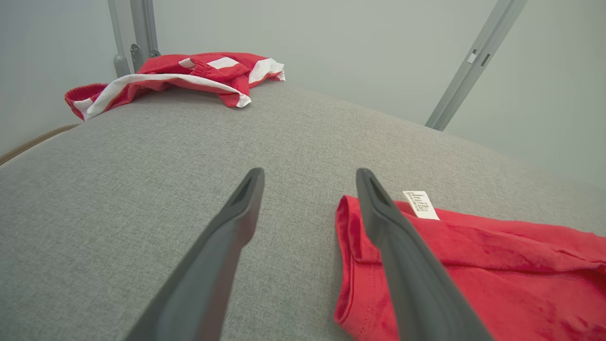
The straight-line distance between the spot at pixel (x=92, y=255) and the red hem at (x=473, y=264) is 29.2 cm.
Measured from the camera, the red hem at (x=473, y=264) is 19.1 cm away.
Seen from the camera, the spot at pixel (x=343, y=23) lies at a depth of 59.3 cm.
The distance between the lens and the spot at pixel (x=98, y=26) is 52.6 cm.
The spot at pixel (x=460, y=264) lies at roughly 18.9 cm from the camera.
